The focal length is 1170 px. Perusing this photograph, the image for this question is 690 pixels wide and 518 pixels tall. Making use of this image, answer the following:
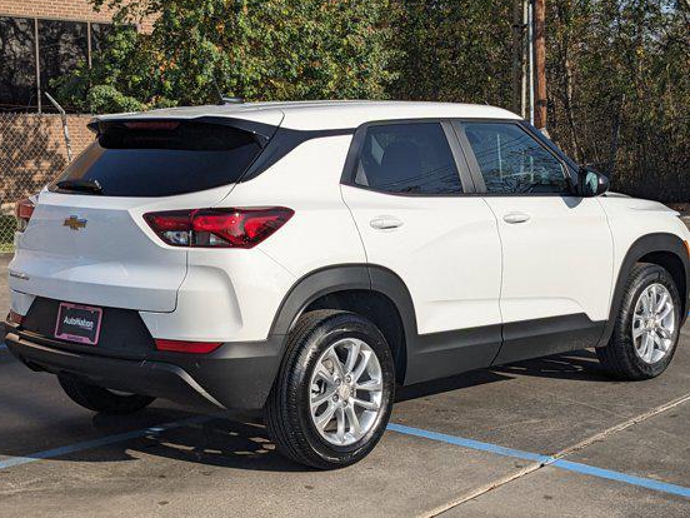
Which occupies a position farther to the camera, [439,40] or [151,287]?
[439,40]

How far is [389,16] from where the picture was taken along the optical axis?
25.5m

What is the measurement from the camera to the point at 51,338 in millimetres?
5829

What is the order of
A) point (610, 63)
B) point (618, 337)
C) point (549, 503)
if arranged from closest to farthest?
point (549, 503), point (618, 337), point (610, 63)

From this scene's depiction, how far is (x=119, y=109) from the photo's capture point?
18648 millimetres

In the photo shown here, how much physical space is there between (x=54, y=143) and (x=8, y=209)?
5.50 ft

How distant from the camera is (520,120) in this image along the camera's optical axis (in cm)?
717

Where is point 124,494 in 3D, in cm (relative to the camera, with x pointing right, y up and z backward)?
(-102, -109, -542)

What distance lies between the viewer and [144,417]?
6.98 m

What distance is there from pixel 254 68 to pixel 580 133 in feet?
41.2

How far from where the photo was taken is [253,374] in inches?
213

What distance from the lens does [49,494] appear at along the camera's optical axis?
214 inches

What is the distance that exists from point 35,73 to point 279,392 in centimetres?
1954

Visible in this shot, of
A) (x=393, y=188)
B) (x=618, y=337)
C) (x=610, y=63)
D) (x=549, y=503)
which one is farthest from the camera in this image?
(x=610, y=63)

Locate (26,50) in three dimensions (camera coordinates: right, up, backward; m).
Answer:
(-6.36, 4.16, -23.45)

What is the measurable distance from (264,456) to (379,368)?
0.77 metres

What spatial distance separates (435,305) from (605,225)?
167 cm

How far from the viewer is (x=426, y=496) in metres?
5.36

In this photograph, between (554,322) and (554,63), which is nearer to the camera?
(554,322)

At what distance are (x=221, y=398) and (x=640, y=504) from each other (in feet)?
6.42

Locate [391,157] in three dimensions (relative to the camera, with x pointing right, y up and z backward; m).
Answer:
(0.25, 0.54, -6.25)

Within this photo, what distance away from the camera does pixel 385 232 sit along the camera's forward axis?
5.97m
